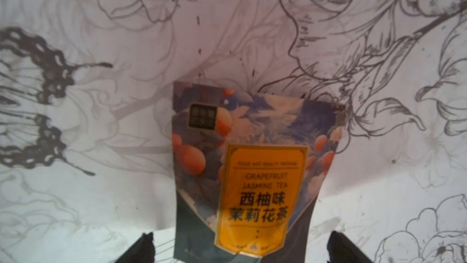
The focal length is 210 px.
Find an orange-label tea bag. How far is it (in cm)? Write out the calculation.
Pixel: (264, 170)
Opposite edges: (222, 192), (294, 203)
Apparent size = sqrt((294 - 222)^2 + (203 - 192)^2) = 73 px
True size: about 3.2 cm
Distance from the camera = focal length * true size / apparent size = 210 * 3.2 / 73 = 9.2 cm
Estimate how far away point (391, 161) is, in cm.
11.3
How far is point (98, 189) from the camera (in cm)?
9.5
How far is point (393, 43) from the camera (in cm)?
9.6
